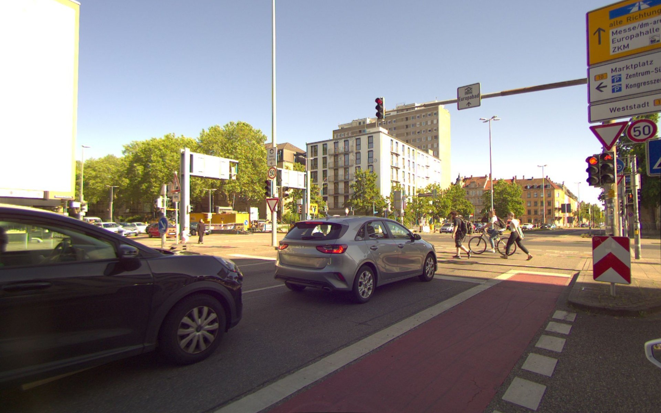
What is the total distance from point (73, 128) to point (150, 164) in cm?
5125

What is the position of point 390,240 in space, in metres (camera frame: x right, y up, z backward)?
(1.13, -0.59, -6.61)

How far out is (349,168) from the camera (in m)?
69.2

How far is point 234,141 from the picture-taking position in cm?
6283

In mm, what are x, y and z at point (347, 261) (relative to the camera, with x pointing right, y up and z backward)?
(237, -814, -5517)

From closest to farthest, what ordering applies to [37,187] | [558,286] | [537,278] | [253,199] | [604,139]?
[558,286] → [537,278] → [604,139] → [37,187] → [253,199]

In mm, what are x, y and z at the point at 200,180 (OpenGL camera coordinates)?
(-24655, 5004, -62982)

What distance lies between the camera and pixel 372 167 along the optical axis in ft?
217

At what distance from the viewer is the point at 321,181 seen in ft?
240

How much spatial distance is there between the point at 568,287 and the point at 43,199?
31634mm

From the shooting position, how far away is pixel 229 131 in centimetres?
6646

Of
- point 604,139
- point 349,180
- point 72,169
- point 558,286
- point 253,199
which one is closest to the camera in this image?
point 558,286

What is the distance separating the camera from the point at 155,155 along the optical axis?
73.7 m

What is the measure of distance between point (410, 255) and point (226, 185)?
59889 mm

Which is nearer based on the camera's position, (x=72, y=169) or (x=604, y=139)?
(x=604, y=139)

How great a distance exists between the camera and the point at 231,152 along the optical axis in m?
64.0

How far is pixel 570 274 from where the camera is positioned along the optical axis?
335 inches

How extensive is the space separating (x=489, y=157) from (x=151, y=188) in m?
66.7

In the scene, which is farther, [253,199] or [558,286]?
[253,199]

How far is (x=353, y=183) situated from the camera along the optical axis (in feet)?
205

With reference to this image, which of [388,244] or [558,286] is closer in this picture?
[388,244]

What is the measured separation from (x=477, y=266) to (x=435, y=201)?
67.4 metres

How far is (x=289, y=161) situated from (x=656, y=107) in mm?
69758
